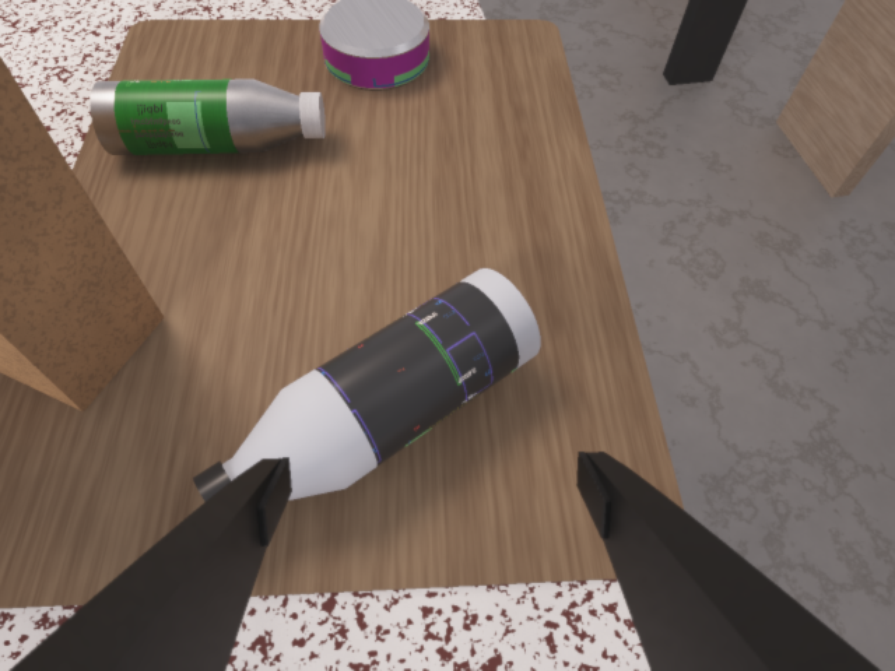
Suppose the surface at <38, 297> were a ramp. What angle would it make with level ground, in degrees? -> 90
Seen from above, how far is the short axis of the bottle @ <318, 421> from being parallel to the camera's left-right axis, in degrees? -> 49
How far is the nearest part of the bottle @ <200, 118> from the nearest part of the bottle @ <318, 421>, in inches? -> 6.5
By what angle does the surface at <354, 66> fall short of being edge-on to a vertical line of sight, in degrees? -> 0
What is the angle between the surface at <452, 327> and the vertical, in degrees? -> 83
